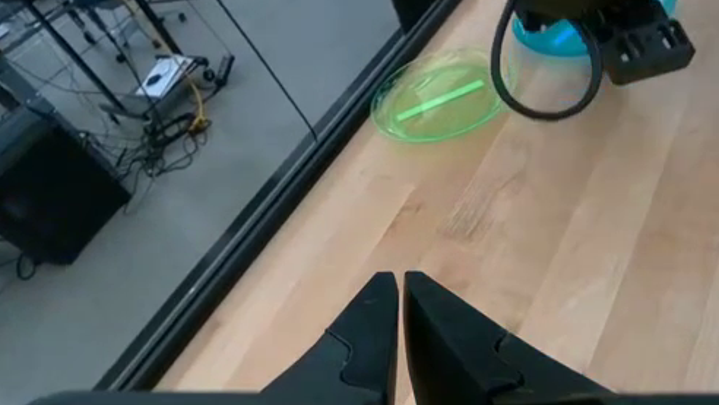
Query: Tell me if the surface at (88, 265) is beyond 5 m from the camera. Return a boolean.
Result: false
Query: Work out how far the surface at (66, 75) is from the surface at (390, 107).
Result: 3.27 m
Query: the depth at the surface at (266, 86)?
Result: 2.76 m
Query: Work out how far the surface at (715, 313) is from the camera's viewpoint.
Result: 0.28 m
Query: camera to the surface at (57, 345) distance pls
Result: 1.93 m
